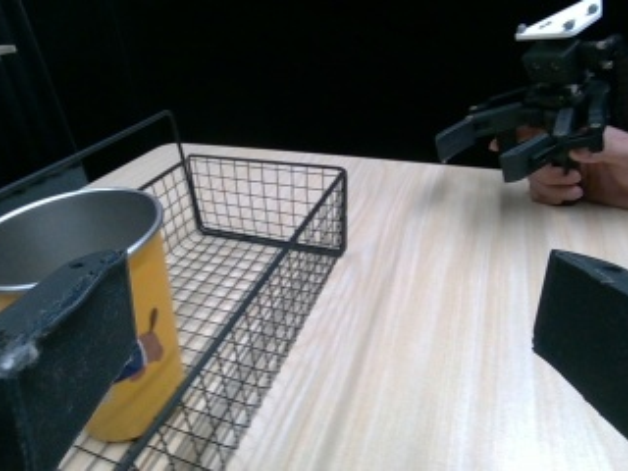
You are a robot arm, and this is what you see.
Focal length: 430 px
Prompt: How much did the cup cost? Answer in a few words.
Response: Can't tell from the photo

Prompt: How far away from the viewer does pixel (28, 114) sit (centimeters)?
Response: 207.5 cm

Prompt: Distance from camera: which is greater, pixel (26, 399) or pixel (503, 320)?
Response: Pixel (503, 320)

Prompt: depth check: pixel (530, 252) beyond pixel (434, 367)? Write 1 for yes and 0 for no.
Response: 1

Prompt: Along the camera's depth axis, how much farther is the basket at (273, 201) than the cup at (57, 230) (centimeters)?
Response: 24.8 cm

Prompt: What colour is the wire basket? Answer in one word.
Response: Black

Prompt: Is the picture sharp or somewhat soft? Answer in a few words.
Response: Somewhat soft and grainy

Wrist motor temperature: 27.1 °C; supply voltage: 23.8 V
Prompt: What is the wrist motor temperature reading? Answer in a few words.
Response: 27.1 °C

